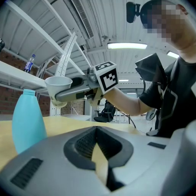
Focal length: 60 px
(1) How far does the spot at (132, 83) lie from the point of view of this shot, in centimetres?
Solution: roughly 453.7 centimetres
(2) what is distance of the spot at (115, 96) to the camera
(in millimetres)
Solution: roughly 240 millimetres
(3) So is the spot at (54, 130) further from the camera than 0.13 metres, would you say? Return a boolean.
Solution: true
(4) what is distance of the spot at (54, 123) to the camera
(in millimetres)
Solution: roughly 267 millimetres
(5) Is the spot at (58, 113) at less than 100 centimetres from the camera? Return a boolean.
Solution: true
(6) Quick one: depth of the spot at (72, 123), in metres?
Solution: roughly 0.329 metres
